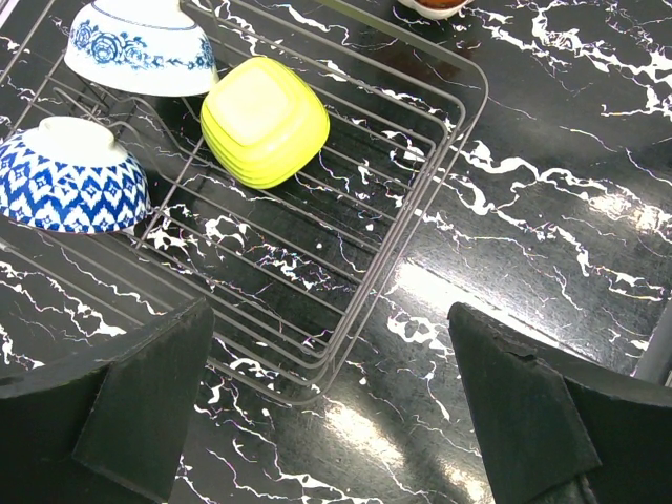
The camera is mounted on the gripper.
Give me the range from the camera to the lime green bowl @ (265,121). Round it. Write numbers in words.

Thirty-two centimetres.

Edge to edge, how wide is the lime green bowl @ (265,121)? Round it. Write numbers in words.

Nine centimetres.

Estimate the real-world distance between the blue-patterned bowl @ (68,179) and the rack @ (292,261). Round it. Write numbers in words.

Eighteen centimetres.

